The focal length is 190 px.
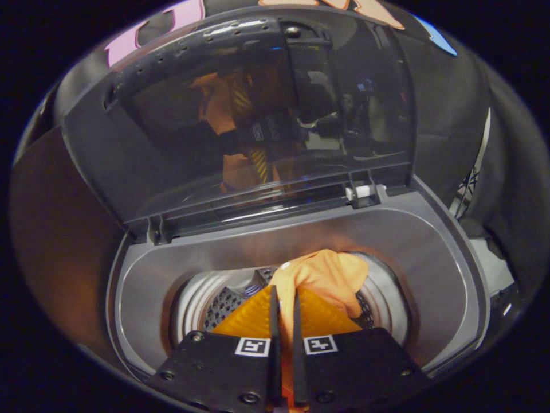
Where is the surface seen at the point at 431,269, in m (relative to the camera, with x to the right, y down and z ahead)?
(0.149, 0.068, 0.123)

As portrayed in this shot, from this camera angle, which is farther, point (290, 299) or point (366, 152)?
point (366, 152)

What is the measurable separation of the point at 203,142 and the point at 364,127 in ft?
0.504

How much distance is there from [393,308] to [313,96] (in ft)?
0.838

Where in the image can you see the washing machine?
(432,240)

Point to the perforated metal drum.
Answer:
[226,301]

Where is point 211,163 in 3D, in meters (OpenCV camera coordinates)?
(-0.063, -0.050, 0.176)

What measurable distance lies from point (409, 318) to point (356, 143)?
0.718 feet

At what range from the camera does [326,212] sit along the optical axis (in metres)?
0.191

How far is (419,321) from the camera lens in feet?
0.348

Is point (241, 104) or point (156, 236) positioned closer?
point (241, 104)

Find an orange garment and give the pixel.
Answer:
(325, 279)

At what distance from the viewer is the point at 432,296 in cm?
10.8

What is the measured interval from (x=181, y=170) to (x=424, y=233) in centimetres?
25.9

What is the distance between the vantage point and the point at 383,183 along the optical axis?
19.3 cm

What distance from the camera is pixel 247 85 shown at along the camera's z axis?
121 millimetres

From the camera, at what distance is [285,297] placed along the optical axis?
113 mm

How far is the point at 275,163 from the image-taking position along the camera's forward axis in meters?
0.181

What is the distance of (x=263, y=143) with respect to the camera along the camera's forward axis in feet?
0.543

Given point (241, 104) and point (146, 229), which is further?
point (146, 229)
